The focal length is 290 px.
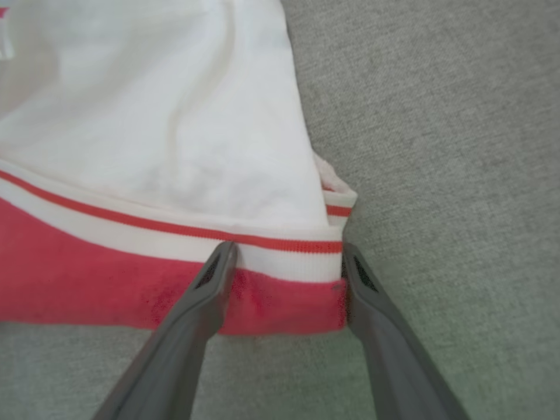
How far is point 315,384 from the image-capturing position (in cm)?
9.6

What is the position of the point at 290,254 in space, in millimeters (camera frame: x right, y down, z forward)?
(3, 15, 95)

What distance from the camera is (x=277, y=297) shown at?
3.74 inches

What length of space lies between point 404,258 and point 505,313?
33 mm

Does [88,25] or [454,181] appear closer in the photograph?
[454,181]

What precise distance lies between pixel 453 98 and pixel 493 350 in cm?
8.1

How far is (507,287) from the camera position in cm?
8.3

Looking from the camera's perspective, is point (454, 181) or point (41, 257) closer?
point (454, 181)

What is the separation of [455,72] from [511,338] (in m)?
0.087

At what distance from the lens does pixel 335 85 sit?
0.349ft

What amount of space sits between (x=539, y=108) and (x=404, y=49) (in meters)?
0.048

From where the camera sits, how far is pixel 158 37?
128mm

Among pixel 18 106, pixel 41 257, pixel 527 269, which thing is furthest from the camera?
pixel 18 106

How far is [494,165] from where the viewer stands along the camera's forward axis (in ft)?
0.290

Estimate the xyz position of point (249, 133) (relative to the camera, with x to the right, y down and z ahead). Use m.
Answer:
(-0.011, -0.029, 0.110)

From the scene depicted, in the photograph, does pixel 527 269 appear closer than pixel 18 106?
Yes

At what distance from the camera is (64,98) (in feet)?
0.443

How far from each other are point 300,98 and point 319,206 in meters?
0.046

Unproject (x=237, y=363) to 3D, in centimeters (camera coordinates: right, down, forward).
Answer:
(-1.5, 5.5, 10.3)

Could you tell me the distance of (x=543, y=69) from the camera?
0.283ft

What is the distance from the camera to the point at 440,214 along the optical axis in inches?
3.62

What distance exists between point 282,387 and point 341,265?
47 mm

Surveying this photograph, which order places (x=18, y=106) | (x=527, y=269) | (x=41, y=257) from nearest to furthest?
(x=527, y=269) < (x=41, y=257) < (x=18, y=106)
